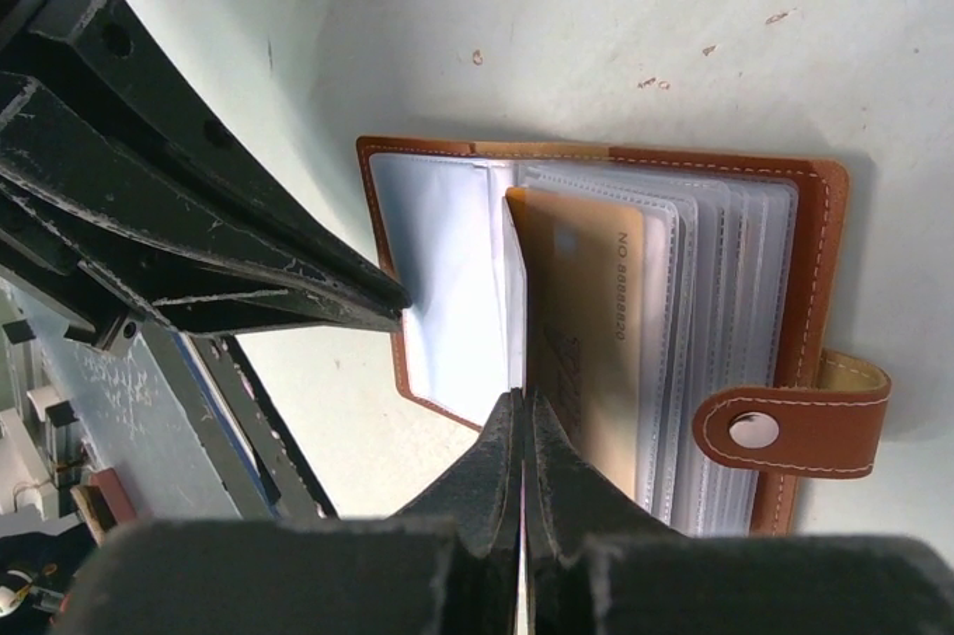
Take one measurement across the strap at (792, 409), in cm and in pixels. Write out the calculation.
True size ≈ 3.4 cm
Edge pixels: (706, 399), (883, 421)
Apparent size = √((883 - 706)² + (421 - 399)²) = 178 px
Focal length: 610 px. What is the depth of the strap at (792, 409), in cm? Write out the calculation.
Distance from the camera = focal length × true size / apparent size = 610 × 3.4 / 178 = 11.7 cm
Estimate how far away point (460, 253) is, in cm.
19.2
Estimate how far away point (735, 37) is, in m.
0.13
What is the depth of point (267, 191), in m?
0.18
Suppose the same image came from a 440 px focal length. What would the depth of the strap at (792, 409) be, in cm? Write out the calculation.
Distance from the camera = focal length × true size / apparent size = 440 × 3.4 / 178 = 8.4 cm
